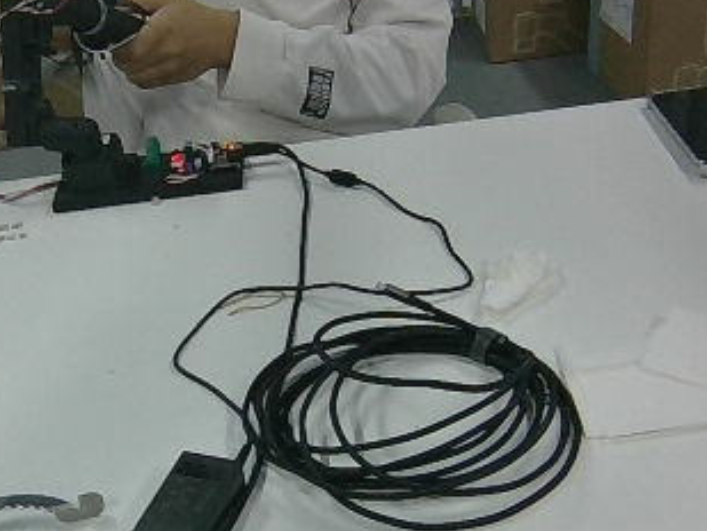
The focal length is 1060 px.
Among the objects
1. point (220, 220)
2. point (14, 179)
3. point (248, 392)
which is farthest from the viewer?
point (14, 179)

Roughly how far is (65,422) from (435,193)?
1.381 feet

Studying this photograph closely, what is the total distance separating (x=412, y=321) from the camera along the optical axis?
0.849 m

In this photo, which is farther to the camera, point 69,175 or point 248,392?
point 69,175

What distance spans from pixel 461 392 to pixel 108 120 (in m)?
0.742

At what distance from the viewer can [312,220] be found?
1.007 m

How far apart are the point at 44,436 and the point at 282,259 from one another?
0.918ft

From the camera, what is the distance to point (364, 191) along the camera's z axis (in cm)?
104.5

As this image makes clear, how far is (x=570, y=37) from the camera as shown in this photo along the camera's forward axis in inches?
119.76

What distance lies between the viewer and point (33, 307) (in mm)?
931

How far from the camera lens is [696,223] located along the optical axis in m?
0.938

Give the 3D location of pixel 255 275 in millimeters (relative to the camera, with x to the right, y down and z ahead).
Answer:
(-87, 9, 941)

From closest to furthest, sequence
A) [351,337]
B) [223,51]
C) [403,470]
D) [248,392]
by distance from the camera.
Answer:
[403,470] → [248,392] → [351,337] → [223,51]

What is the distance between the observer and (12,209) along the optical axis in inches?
42.94

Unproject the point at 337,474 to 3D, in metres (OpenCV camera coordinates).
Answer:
(-0.010, 0.140, 0.706)

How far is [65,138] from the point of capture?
106.2cm

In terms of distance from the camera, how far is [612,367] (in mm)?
790

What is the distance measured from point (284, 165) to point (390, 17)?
1.085ft

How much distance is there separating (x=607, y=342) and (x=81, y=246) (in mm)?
497

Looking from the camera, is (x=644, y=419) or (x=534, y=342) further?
(x=534, y=342)

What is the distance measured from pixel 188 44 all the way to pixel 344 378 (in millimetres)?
588

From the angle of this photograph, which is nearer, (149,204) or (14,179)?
(149,204)

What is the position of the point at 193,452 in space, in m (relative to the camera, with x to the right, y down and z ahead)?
(-0.115, 0.134, 0.753)
